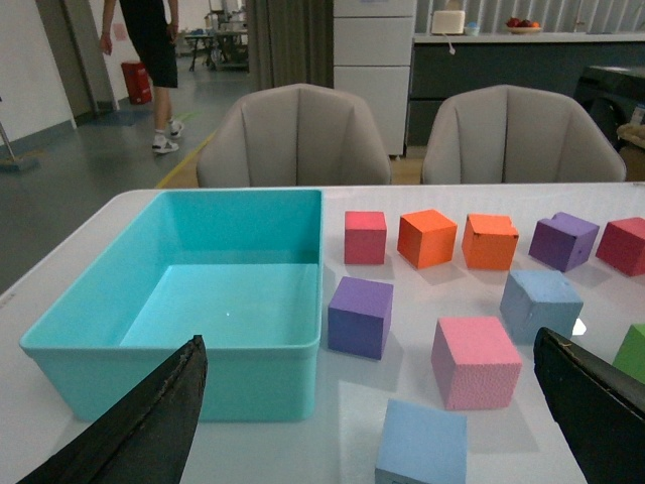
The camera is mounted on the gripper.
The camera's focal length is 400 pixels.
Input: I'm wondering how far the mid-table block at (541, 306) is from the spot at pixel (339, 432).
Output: Approximately 246 mm.
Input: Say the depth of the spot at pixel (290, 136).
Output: Approximately 1060 mm.
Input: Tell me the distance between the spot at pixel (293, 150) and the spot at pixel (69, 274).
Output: Approximately 638 mm.
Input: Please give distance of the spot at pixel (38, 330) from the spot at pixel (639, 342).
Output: Approximately 537 mm.
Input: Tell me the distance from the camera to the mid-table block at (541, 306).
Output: Approximately 419 mm.
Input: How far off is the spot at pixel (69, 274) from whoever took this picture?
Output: Approximately 591 mm.
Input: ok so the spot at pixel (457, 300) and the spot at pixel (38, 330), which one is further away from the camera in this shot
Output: The spot at pixel (457, 300).
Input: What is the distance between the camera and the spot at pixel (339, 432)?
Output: Approximately 360 mm.
